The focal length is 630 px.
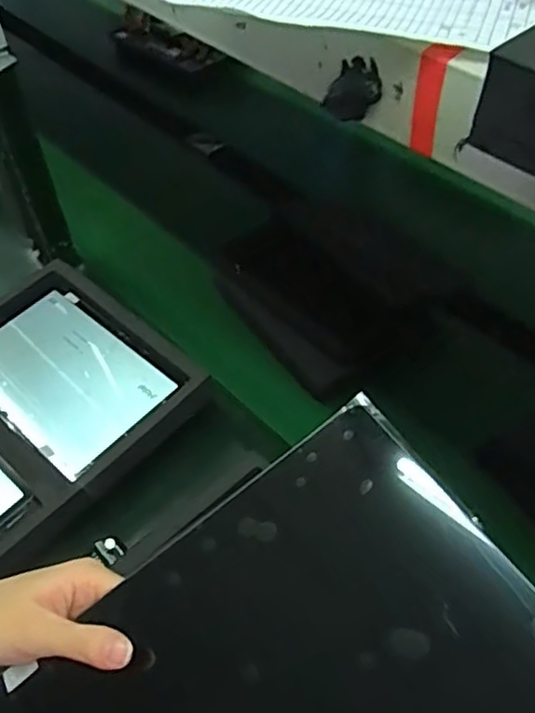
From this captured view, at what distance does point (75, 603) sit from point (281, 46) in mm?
331

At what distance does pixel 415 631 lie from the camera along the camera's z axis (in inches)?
9.61

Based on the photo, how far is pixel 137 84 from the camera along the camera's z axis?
1.45 metres

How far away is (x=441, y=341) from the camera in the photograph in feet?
2.48

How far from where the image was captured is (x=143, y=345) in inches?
28.63

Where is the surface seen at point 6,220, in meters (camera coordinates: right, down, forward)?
(-0.421, -0.215, 1.013)

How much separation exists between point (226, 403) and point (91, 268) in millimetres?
421

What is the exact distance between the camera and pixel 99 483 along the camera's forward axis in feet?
2.08

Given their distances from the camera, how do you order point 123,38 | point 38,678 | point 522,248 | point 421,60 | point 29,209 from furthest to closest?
point 123,38 → point 522,248 → point 29,209 → point 421,60 → point 38,678

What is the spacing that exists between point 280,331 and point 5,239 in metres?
0.51

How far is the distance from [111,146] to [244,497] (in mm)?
1371

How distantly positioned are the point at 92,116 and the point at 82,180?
51.8 centimetres

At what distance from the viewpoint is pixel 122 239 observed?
1025mm

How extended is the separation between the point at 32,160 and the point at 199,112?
2.220 ft

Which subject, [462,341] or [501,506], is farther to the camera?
[462,341]

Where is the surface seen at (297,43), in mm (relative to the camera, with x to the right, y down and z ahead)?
(15, -173, 375)

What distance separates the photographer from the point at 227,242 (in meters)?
0.92

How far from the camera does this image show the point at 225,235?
3.043 ft

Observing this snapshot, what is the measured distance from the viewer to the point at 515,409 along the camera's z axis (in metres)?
0.74

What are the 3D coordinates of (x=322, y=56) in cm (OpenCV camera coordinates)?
(3.0, -16.6, 37.5)

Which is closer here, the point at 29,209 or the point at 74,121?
the point at 29,209

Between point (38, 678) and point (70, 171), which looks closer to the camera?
point (38, 678)

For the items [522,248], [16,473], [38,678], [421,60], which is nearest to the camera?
[38,678]
